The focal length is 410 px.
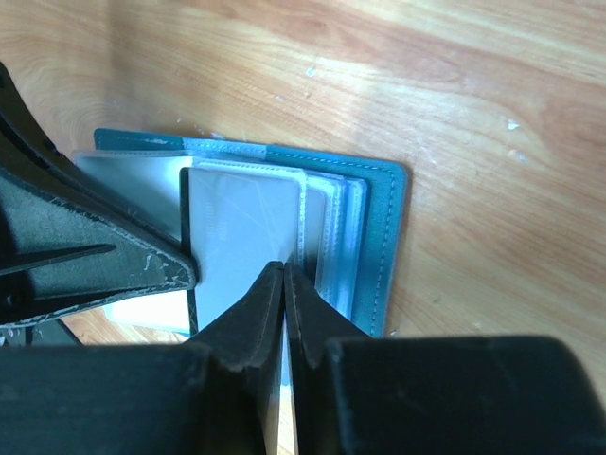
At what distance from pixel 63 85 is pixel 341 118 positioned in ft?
0.643

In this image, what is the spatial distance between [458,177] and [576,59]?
0.040 m

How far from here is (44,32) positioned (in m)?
0.242

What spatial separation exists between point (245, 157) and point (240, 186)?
17 millimetres

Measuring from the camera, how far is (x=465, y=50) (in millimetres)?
115

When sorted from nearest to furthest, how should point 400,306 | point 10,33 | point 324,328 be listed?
point 324,328
point 400,306
point 10,33

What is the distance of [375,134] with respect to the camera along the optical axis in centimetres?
13.6

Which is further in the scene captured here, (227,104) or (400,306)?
(227,104)

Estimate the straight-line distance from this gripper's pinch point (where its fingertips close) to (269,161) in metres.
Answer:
0.045

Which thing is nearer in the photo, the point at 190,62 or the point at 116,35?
the point at 190,62

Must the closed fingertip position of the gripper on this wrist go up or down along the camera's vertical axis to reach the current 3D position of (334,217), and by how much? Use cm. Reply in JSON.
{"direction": "up", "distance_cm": 2.1}

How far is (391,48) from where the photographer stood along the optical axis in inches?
4.98

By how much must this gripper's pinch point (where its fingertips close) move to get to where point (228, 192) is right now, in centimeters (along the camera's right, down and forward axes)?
(-1.8, -3.1, 1.0)

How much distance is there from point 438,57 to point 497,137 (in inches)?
1.15

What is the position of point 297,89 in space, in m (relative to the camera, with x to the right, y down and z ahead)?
(-0.002, -0.051, 0.149)

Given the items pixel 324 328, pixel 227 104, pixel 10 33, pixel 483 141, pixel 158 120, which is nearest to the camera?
pixel 324 328

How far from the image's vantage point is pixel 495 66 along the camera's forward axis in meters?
0.112

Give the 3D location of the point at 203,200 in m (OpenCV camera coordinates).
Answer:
(-0.041, -0.011, 0.164)

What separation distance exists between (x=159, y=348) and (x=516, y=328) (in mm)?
121

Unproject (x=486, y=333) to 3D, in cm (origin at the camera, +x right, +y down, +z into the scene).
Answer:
(5.8, 3.3, 13.0)

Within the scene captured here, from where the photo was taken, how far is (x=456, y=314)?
0.440 ft

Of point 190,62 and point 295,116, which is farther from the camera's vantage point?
point 190,62

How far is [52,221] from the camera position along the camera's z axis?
15.4 cm

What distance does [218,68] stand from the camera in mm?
168

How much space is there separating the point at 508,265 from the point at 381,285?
40 mm

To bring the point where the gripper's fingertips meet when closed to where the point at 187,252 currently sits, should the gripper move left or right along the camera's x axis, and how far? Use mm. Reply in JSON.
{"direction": "left", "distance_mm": 39}

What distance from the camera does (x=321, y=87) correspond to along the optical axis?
14.3 cm
